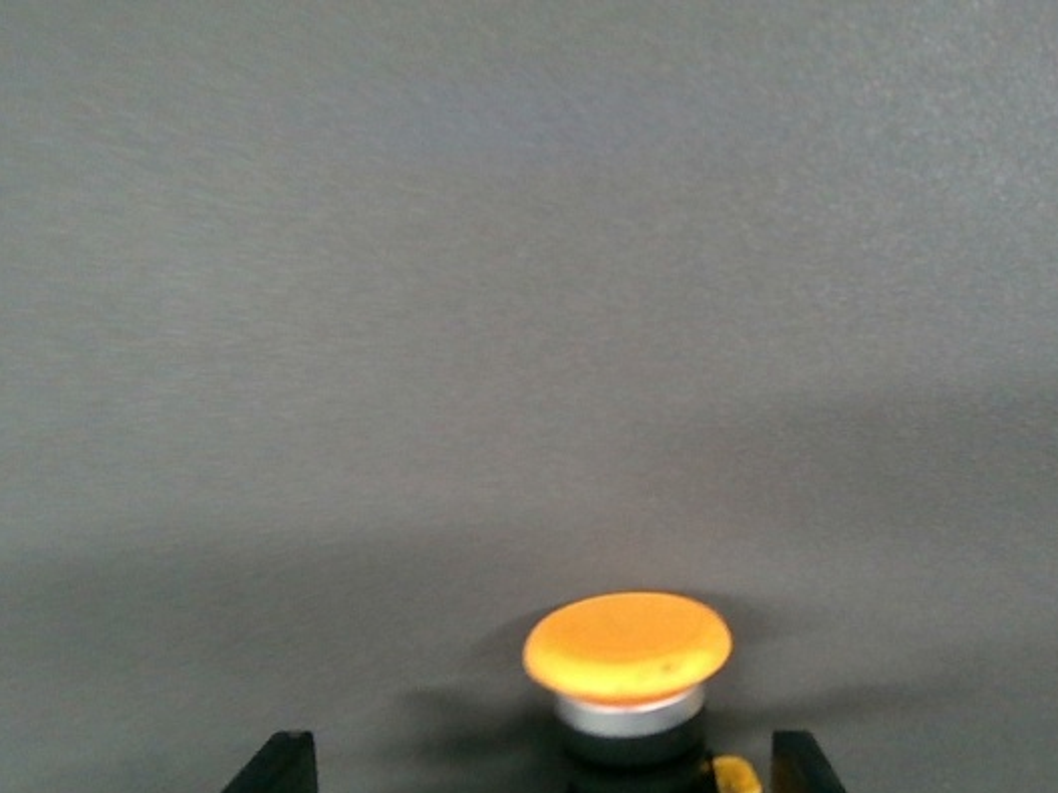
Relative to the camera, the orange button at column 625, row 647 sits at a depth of 15 centimetres.
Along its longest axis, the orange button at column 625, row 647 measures 4 centimetres.
